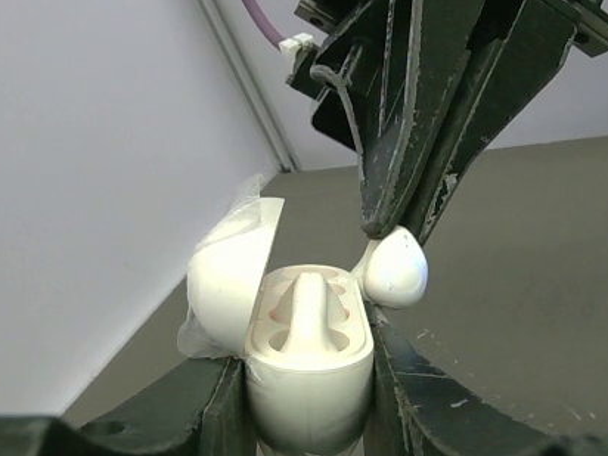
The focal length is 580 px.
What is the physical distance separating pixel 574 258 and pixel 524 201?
119 millimetres

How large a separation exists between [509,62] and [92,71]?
2.262 ft

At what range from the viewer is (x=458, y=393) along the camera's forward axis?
0.09 meters

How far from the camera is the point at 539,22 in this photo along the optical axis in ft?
0.53

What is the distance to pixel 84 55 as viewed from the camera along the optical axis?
0.74 meters

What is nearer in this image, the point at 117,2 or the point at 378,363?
the point at 378,363

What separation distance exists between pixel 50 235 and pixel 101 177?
0.333ft

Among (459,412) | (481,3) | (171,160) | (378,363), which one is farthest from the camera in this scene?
(171,160)

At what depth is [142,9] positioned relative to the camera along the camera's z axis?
810mm

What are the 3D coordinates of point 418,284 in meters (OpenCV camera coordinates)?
(0.028, 0.014, 0.140)

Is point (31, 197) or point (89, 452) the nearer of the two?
point (89, 452)

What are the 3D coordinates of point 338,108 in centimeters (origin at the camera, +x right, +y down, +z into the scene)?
(1.7, -5.9, 28.9)

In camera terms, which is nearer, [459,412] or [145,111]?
[459,412]

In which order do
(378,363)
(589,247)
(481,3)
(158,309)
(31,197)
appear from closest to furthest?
1. (378,363)
2. (481,3)
3. (589,247)
4. (31,197)
5. (158,309)

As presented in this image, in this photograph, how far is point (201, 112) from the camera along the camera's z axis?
888mm

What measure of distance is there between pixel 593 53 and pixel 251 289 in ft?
0.48

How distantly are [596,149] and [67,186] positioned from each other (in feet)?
2.06

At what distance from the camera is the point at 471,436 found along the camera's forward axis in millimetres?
70

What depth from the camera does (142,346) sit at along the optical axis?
2.333 ft

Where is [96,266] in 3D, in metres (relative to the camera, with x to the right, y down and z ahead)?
(-0.266, 0.049, 0.739)

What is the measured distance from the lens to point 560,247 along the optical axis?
1.786 ft

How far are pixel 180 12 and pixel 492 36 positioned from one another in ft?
2.57

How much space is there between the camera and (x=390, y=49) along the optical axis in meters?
0.17
